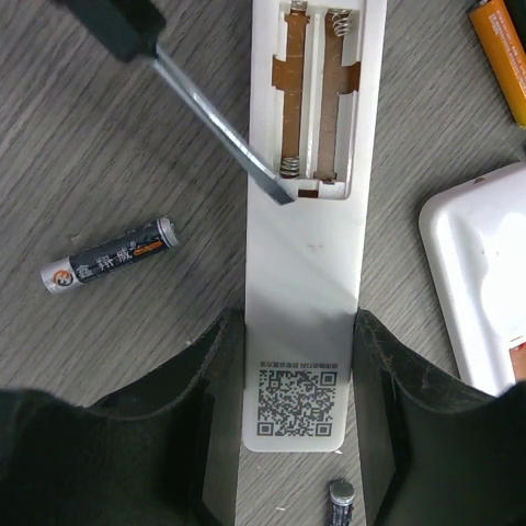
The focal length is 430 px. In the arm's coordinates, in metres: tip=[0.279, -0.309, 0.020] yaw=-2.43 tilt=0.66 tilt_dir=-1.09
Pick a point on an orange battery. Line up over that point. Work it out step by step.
Orange battery: at (489, 15)
Spot straight below the gripper: (299, 318)
Error right in the picture: about 0.061 m
Error up in the picture: about 0.098 m
Picture right, in the arm's axes = (cos(yaw), sin(yaw)) = (cos(-2.43), sin(-2.43)) = (-0.757, -0.653)
Picture up, in the arm's axes = (-sin(yaw), cos(yaw)) = (0.653, -0.757)
Move = error right * picture right + error up * picture up = 0.061 * (-0.757, -0.653) + 0.098 * (0.653, -0.757) = (0.018, -0.114) m
Target = tip + move = (0.279, -0.309) + (0.018, -0.114) = (0.297, -0.423) m
Distance to move = sqrt(0.018^2 + (-0.114)^2) = 0.115 m
Lined up before moving (within 0.02 m)? 0.115 >= 0.02, so no
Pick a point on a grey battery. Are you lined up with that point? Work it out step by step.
Grey battery: at (65, 274)
Spot straight below the gripper: (299, 318)
Error right in the picture: about -0.072 m
Error up in the picture: about 0.019 m
Picture right, in the arm's axes = (cos(yaw), sin(yaw)) = (cos(-2.43), sin(-2.43)) = (-0.757, -0.653)
Picture up, in the arm's axes = (-sin(yaw), cos(yaw)) = (0.653, -0.757)
Move = error right * picture right + error up * picture up = -0.072 * (-0.757, -0.653) + 0.019 * (0.653, -0.757) = (0.067, 0.033) m
Target = tip + move = (0.279, -0.309) + (0.067, 0.033) = (0.346, -0.276) m
Distance to move = sqrt(0.067^2 + 0.033^2) = 0.075 m
Lined up (within 0.02 m)? 0.075 >= 0.02, so no
